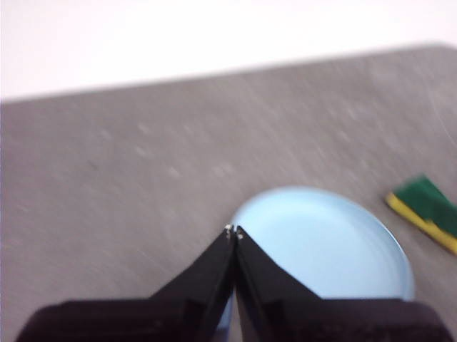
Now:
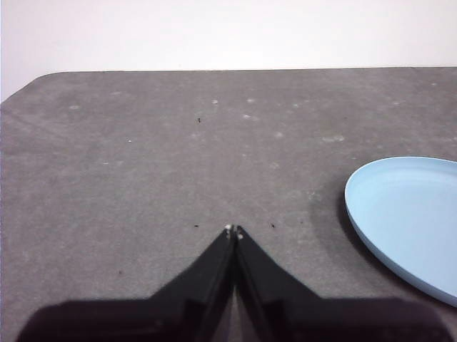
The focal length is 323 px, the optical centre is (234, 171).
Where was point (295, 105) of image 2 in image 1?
[188, 131]
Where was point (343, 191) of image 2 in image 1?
hidden
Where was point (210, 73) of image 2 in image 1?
[99, 96]
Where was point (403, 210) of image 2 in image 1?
[277, 243]
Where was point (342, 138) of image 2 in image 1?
[231, 167]
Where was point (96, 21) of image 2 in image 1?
out of view
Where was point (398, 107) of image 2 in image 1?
[277, 119]
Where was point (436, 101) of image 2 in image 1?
[309, 106]
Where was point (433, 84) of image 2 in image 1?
[307, 85]
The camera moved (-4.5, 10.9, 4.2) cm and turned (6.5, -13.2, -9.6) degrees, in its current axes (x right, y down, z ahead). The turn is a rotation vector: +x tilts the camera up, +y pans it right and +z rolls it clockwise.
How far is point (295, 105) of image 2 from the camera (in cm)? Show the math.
Match in image 1: (188, 131)
Lens distortion: small
Without the rotation = (188, 131) rotated by (-6.5, 13.2, 9.6) degrees = (267, 167)
Shift in y = 167 − 105 = 62 px
Pixels from centre = 167 − 171 = -4 px
Depth = (focal length × move down − pixels from centre × move ahead) ÷ shift = (323 × 10.9 − (-4) × 4.2) ÷ 62 = (3520.7 − (-16.8)) ÷ 62 = 3537.5 ÷ 62 = 57.1 cm
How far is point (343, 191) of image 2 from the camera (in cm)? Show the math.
Match in image 1: hidden, so can't triangulate
Depth ≈ 36.1 cm
